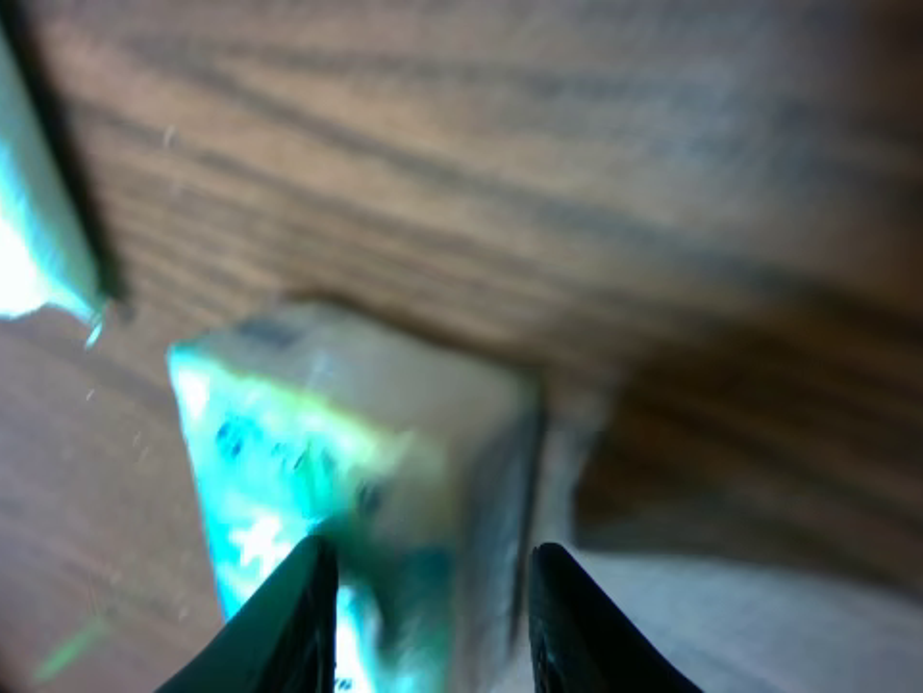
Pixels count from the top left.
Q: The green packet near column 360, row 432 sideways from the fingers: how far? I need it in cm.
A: 1.1 cm to the left.
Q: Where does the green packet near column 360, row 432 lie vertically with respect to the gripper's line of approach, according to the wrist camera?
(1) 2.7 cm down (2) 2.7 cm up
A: 2
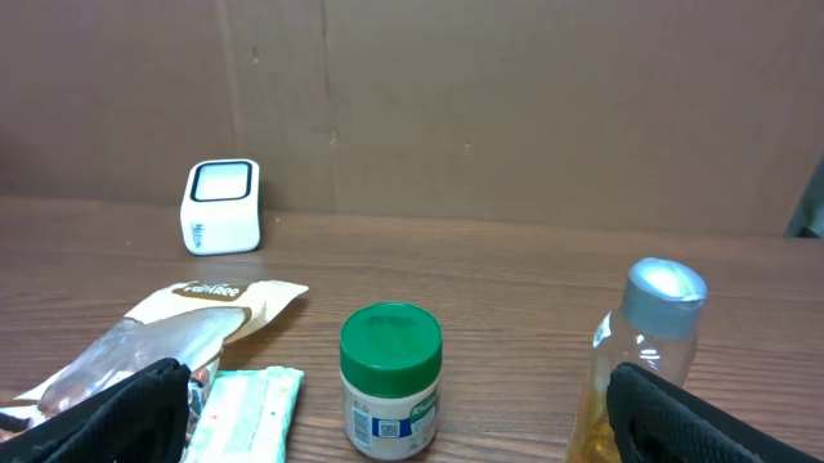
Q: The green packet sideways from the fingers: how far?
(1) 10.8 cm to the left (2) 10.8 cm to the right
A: 1
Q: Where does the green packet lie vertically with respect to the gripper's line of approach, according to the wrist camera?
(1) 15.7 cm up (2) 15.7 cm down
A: 2
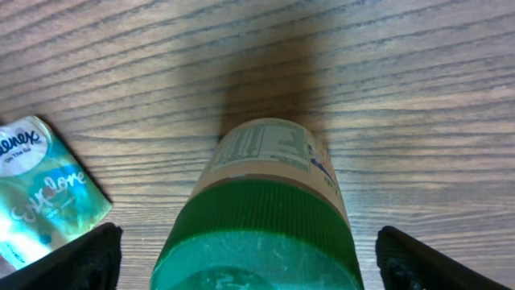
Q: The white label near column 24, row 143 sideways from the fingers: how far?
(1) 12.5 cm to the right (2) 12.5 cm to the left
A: 2
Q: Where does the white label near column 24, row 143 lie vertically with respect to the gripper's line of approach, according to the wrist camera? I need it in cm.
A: 1.3 cm up.
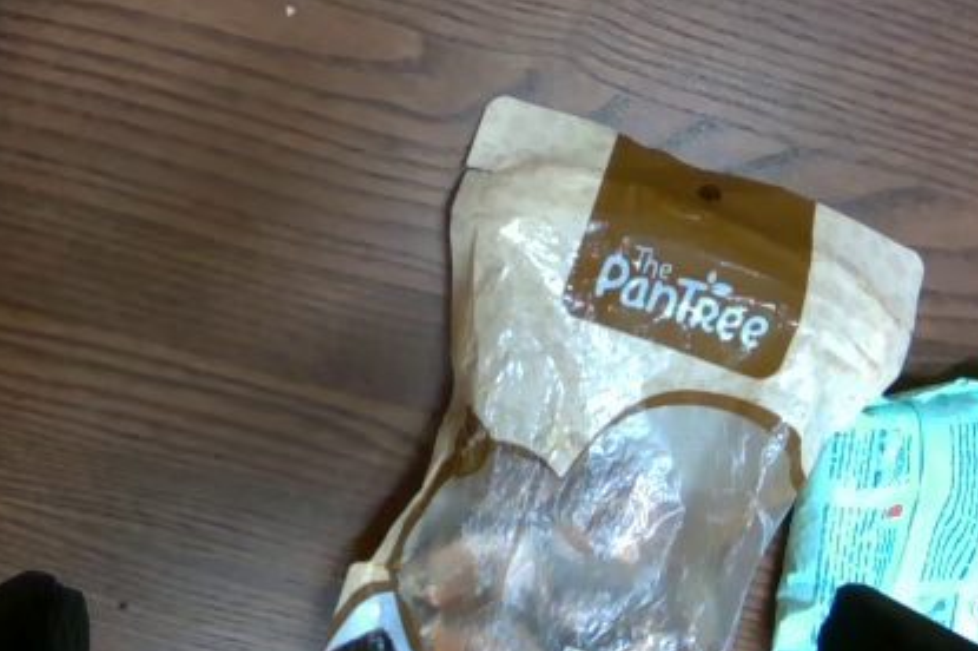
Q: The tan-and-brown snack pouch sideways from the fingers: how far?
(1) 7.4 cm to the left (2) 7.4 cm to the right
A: 2
